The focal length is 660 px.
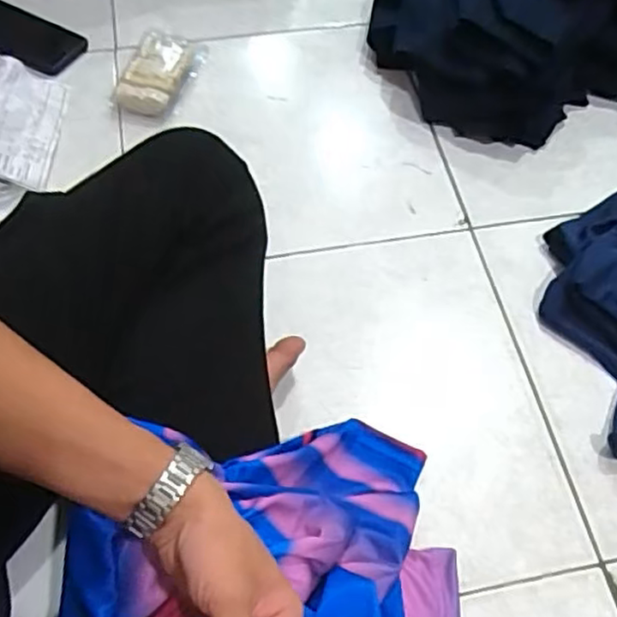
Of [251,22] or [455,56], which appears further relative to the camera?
[251,22]

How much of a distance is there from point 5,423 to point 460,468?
407 millimetres

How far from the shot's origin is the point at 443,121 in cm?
90.1

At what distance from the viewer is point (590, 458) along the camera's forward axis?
63.3 centimetres

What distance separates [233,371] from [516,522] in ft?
0.98

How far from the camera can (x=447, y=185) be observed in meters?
0.83

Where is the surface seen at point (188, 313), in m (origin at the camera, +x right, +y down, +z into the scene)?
(-0.099, 0.005, 0.555)

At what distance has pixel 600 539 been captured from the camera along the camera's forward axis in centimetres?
58.4

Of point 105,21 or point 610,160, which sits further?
point 105,21

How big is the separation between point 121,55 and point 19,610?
721mm

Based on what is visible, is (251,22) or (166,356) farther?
(251,22)

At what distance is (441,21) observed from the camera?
0.84m

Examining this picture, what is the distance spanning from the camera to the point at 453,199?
0.82 m

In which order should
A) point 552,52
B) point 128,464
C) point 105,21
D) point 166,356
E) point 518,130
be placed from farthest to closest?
point 105,21 > point 518,130 > point 552,52 > point 166,356 > point 128,464

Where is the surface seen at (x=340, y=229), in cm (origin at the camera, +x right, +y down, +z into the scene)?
(4.0, -9.4, 80.2)

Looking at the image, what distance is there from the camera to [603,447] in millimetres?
634

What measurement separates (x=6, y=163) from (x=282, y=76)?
0.37 m

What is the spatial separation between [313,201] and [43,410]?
1.620 feet

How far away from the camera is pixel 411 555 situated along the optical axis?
1.869 ft

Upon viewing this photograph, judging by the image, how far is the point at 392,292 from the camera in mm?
740

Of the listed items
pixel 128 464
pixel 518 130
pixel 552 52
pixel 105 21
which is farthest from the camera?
pixel 105 21

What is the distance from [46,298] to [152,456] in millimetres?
205

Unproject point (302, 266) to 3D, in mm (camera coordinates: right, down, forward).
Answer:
(-5, -47, 765)
